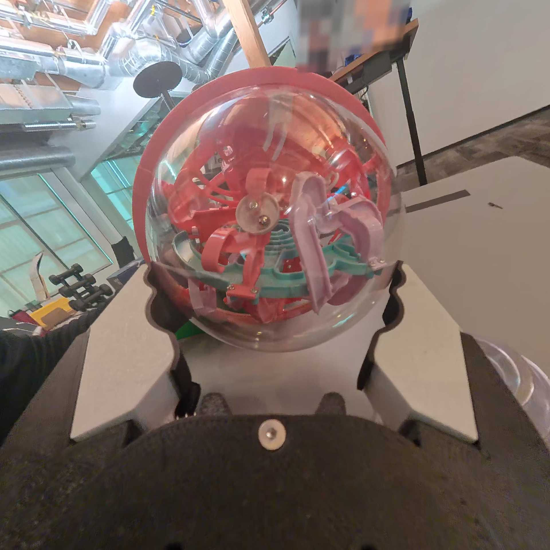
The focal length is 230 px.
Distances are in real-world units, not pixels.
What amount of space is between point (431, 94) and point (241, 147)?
4.812 meters

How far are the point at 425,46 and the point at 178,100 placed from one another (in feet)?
11.784

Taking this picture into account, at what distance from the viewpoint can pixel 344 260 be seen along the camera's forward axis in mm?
107

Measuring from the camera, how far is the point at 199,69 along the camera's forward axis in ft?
10.451

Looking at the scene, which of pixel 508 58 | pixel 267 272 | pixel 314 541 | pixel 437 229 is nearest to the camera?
pixel 314 541

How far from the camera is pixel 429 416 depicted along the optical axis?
57 millimetres

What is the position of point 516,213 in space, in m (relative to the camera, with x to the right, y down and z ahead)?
(0.375, -0.095, 0.358)

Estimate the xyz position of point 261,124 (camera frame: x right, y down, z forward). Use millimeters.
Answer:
(-6, -70, 107)

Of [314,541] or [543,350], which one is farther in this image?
[543,350]

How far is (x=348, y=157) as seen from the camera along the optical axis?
0.362 ft

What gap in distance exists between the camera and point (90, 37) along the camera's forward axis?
2.689 metres

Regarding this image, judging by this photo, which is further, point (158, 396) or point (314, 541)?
point (158, 396)

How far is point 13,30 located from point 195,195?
3.909 m

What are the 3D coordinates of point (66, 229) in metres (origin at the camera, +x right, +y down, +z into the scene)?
(-4.189, -0.923, 4.632)

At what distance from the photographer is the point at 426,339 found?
7.7cm

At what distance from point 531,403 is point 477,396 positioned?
0.173 m

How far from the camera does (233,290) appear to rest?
108 millimetres

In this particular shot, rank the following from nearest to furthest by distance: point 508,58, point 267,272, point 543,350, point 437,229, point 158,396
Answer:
point 158,396 < point 267,272 < point 543,350 < point 437,229 < point 508,58

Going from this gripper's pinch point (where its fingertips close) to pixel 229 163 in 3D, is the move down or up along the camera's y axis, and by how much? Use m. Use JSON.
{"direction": "up", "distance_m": 0.038}

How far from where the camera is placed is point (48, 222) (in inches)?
174.24

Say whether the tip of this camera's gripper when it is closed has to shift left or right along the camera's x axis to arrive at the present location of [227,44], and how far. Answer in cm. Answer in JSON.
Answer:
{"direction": "left", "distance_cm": 64.3}

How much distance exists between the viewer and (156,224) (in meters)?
0.120

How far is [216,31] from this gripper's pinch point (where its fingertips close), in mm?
3731

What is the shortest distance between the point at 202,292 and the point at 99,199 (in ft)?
20.471

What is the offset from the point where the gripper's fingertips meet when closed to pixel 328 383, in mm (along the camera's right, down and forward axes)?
(58, 133, 99)

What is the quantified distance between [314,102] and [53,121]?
4.850 metres
